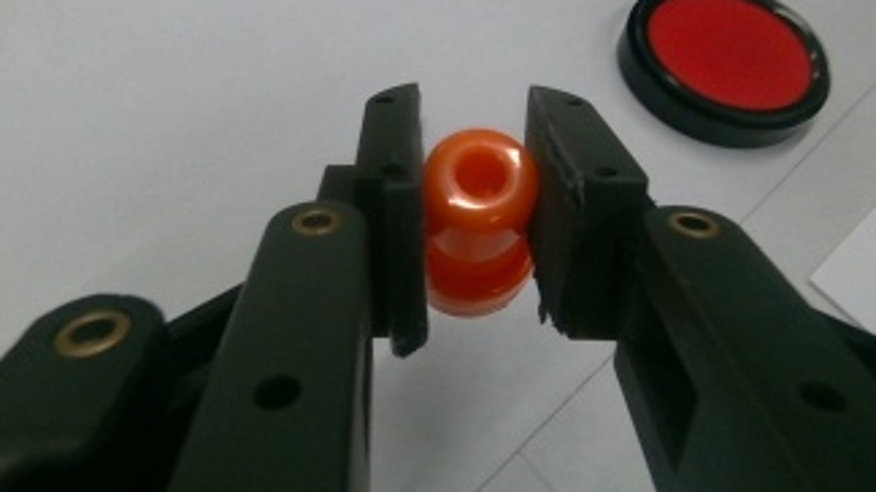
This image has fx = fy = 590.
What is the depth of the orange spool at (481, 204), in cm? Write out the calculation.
Physical size ≈ 3.4 cm
Edges: (481, 131), (481, 314)
Apparent size = 314 - 131 = 183 px
Distance = focal length · physical size / apparent size = 590 · 3.4 / 183 = 11.0 cm
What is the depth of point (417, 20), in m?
0.206
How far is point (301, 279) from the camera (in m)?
0.066
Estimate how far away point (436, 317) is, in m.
0.150
